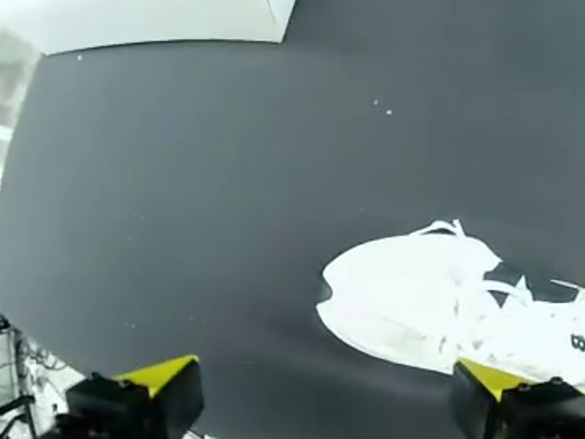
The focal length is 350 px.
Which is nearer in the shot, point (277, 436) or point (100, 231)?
point (277, 436)

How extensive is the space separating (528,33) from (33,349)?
6.339ft

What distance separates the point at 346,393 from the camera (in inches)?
10.93

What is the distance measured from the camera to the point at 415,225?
279 millimetres

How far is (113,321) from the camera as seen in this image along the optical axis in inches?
12.70

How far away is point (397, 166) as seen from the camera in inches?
11.24

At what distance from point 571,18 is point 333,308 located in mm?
438

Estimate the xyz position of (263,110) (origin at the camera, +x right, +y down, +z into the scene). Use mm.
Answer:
(-28, -101, 310)

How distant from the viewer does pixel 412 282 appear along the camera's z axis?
0.218 metres

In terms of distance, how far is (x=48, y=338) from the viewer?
0.342 meters

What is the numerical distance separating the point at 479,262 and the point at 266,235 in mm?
176

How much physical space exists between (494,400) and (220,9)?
32.6 cm

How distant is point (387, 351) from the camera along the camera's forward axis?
218mm

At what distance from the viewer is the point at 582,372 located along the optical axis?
0.496 ft

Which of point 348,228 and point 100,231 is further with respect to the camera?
point 100,231

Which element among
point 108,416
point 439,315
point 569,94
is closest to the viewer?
point 108,416

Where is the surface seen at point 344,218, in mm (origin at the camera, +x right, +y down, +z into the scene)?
(44, -1, 290)

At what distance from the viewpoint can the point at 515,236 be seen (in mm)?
263

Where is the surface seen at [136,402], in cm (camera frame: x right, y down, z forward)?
(-3.9, 4.3, 6.9)

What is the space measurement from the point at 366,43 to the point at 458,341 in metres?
0.274

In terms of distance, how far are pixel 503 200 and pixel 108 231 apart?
0.389m

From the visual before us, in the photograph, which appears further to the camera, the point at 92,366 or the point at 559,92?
the point at 92,366

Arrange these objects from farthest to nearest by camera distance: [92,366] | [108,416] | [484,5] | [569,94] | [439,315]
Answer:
1. [92,366]
2. [484,5]
3. [569,94]
4. [439,315]
5. [108,416]
